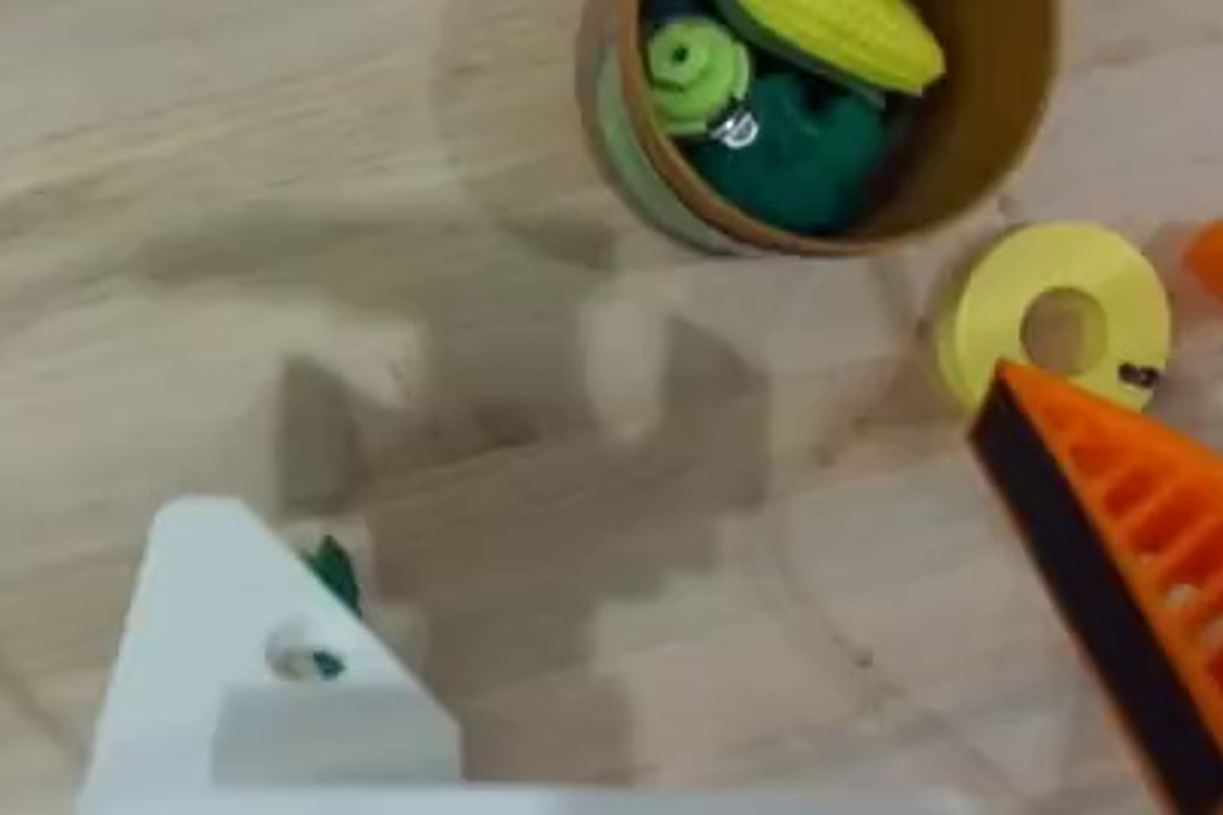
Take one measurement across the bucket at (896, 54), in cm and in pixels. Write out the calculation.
Physical size: about 15.0 cm
Edges: (613, 54), (1057, 54)
Size in the image = 1057 - 613 = 444 px
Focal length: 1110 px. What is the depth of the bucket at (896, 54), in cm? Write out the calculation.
Distance = focal length * physical size / size in the image = 1110 * 15.0 / 444 = 37.5 cm
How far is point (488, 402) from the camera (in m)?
0.437
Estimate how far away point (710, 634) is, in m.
0.438
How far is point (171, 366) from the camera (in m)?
0.429
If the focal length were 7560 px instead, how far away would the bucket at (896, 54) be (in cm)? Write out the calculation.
Distance = focal length * physical size / size in the image = 7560 * 15.0 / 444 = 255.4 cm
